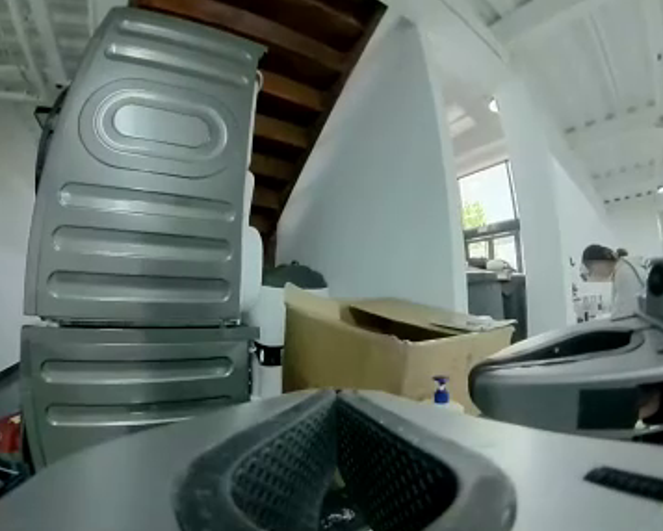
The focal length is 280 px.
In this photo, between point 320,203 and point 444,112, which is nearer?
point 444,112

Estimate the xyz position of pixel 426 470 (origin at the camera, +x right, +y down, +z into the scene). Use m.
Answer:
(0.025, 0.055, 0.063)

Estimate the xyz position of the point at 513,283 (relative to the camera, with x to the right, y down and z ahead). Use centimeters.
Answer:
(117.2, 12.0, 162.6)

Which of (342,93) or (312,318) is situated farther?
(342,93)

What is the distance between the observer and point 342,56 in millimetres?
1423

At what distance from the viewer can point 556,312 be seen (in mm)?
1305

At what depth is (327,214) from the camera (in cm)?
171.1

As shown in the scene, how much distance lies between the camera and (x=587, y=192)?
3.108m

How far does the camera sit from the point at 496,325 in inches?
28.77

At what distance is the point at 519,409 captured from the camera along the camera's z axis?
9.8cm

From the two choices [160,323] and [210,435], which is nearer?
[210,435]

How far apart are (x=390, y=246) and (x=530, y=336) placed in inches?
40.59

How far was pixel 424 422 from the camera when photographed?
0.266ft

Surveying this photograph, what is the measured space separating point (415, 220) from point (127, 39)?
1.177 metres

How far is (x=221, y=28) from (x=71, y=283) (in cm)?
136.3

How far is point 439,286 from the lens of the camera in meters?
1.075

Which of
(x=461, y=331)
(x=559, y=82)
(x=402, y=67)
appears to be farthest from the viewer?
(x=559, y=82)

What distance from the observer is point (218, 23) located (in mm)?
1027

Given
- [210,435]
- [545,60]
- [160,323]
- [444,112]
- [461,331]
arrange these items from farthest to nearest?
[545,60] → [444,112] → [461,331] → [160,323] → [210,435]

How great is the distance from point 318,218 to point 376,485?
1.759 meters

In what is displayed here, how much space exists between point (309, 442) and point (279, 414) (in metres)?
0.015

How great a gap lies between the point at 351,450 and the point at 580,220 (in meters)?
5.907

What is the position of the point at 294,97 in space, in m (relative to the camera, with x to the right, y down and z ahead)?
(-0.218, -0.993, 1.489)
